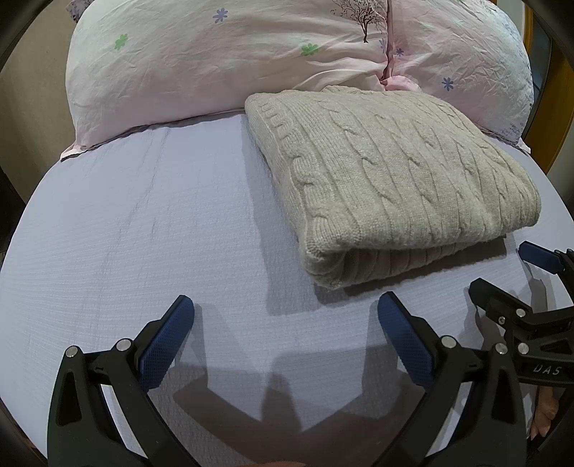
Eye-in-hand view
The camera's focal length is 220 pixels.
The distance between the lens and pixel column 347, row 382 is 8.4 centimeters.
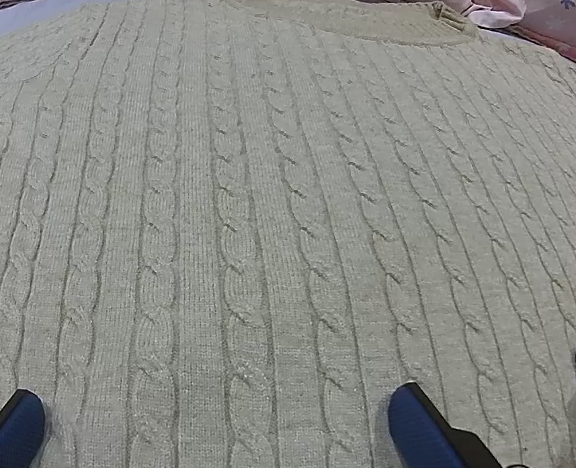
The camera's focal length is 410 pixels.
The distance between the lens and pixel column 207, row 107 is 18.6 centimeters.
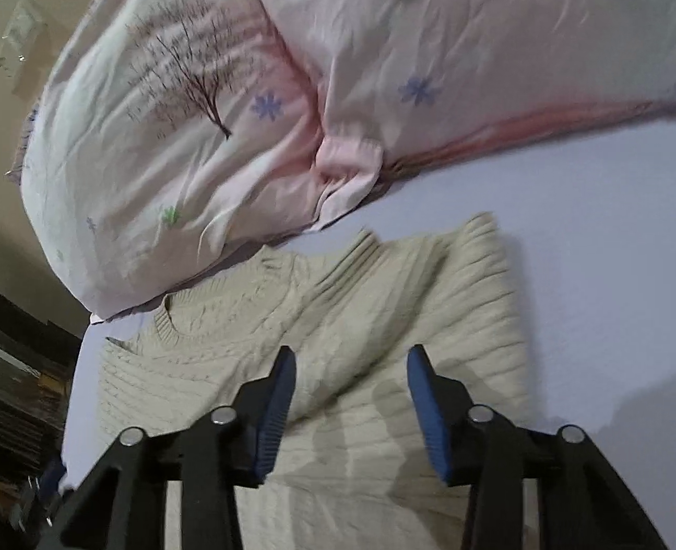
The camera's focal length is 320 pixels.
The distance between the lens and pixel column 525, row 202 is 18.5 centimeters.
